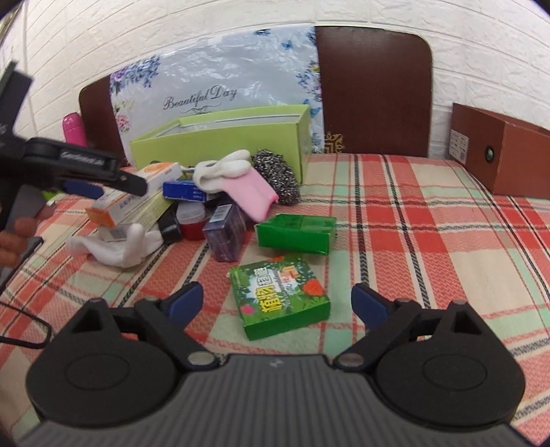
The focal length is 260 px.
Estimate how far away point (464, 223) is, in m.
0.24
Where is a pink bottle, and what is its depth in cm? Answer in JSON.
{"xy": [73, 126], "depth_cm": 47.3}
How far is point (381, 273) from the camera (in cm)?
20.2
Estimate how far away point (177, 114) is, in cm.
47.6
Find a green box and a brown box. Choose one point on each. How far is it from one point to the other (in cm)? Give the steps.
Green box: pixel (279, 295), depth ≈ 17.2 cm
Brown box: pixel (485, 135), depth ≈ 26.7 cm
Difference in the image plane ≈ 35.8 cm
Depth difference = 26.7 − 17.2 = 9.5 cm
Total distance = √(difference in the image plane² + depth difference²) = √(35.8² + 9.5²) = 37.0 cm
